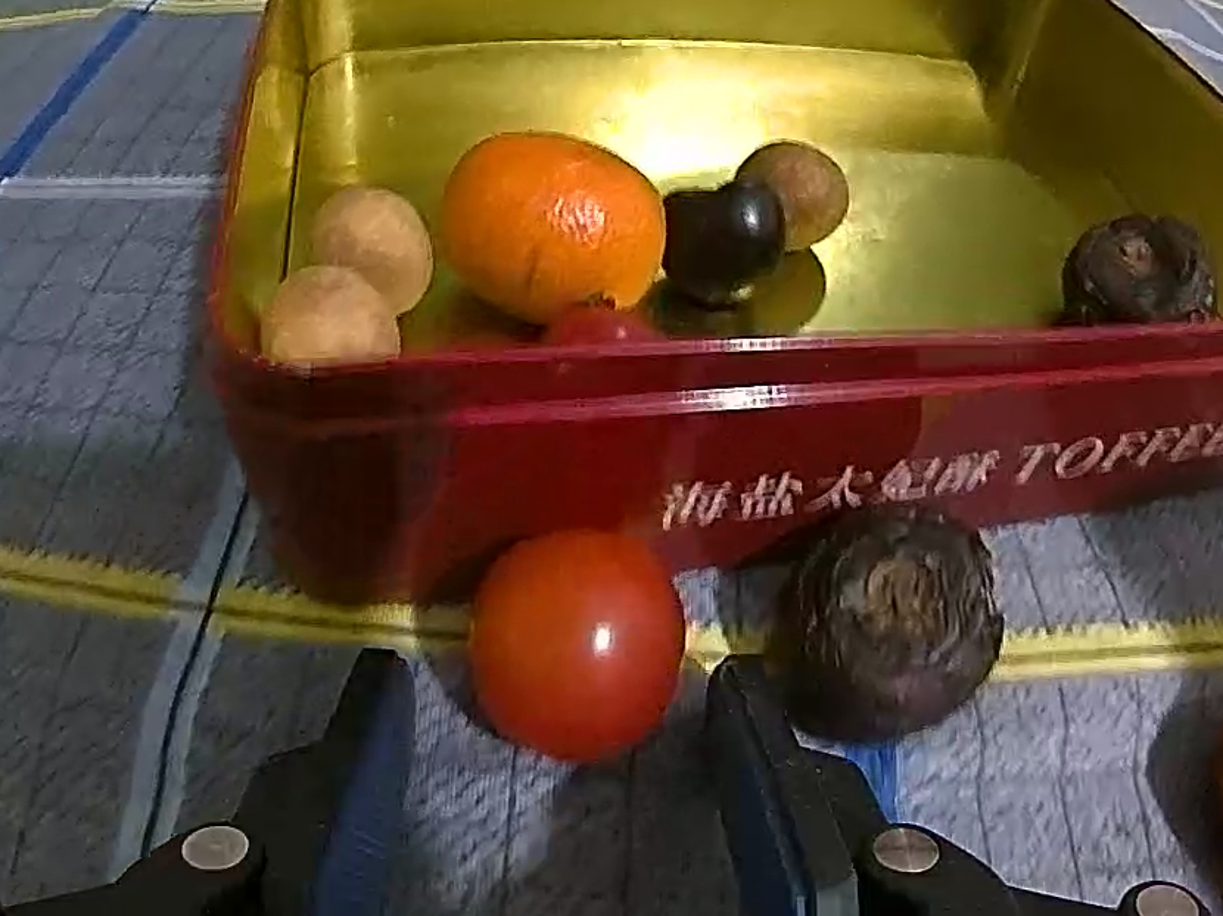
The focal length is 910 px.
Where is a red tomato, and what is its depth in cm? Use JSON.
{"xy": [578, 645], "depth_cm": 10.9}
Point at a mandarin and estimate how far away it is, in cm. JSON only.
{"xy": [553, 226], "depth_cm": 15.4}
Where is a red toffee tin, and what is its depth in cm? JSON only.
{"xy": [847, 461], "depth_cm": 12.6}
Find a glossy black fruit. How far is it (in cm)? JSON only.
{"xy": [725, 240], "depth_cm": 17.1}
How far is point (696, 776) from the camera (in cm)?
12.3
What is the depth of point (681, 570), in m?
0.143
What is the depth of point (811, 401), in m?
0.114
